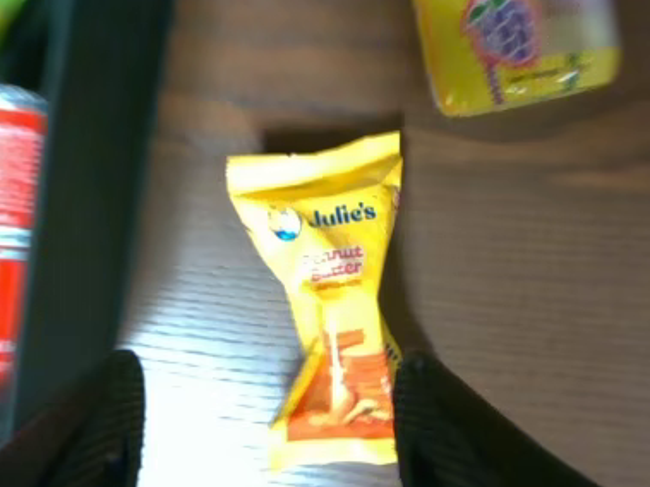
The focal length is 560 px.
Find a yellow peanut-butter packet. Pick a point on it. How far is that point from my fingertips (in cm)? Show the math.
Where the fingertips would meet: at (261, 392), depth ~ 9.5 cm
Yellow peanut-butter packet: at (331, 294), depth ~ 20.0 cm
Forward = object depth - fingertip depth = 20.0 - 9.5 = 10.5 cm
Right of the fingertips ~ 2.5 cm
Down from the fingertips ~ 0.3 cm
Total distance = sqrt(forward**2 + right**2 + down**2) = sqrt(10.5**2 + 2.5**2 + 0.3**2) = 10.8 cm
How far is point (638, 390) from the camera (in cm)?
21.1
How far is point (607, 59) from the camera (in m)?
0.159
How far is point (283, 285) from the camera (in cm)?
21.1
